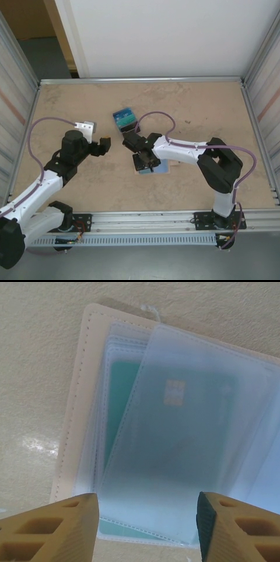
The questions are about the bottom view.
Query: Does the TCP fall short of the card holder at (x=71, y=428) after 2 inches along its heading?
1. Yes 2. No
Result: 2
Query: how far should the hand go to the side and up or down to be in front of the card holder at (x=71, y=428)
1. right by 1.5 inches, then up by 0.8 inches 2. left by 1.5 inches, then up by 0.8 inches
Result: 2
